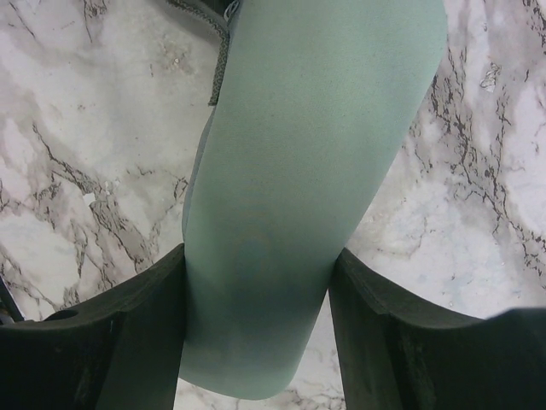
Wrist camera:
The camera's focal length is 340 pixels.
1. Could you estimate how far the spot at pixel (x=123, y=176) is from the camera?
17.1 centimetres
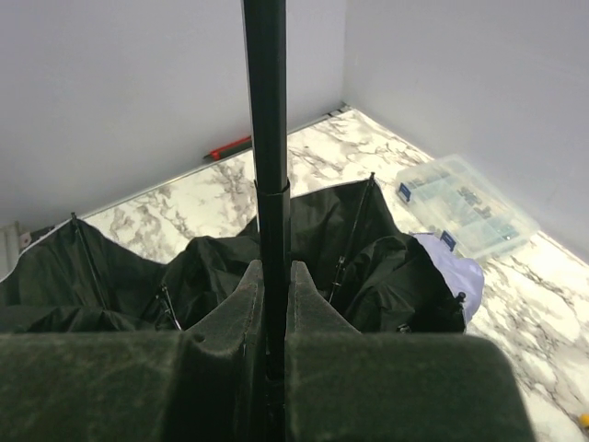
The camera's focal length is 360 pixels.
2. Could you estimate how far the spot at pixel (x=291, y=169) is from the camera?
72.1 centimetres
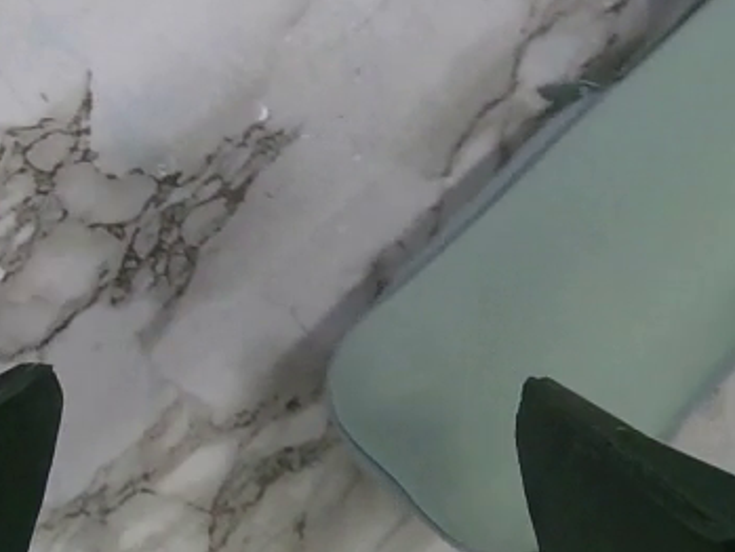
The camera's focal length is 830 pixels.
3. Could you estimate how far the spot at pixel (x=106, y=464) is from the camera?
21.9 centimetres
